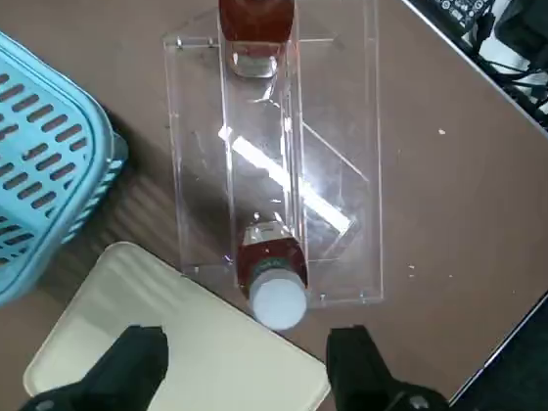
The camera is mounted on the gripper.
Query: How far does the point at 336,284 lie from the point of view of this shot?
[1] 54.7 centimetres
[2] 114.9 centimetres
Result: 1
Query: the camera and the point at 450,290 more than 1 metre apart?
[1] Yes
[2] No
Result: 2
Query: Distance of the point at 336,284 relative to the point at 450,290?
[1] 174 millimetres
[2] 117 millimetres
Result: 1
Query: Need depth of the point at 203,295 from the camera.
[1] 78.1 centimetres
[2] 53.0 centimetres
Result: 2
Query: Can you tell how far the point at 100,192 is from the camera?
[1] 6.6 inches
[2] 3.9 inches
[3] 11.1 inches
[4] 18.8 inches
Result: 4
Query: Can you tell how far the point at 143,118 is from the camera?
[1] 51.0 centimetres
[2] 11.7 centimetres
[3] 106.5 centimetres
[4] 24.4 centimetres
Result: 1
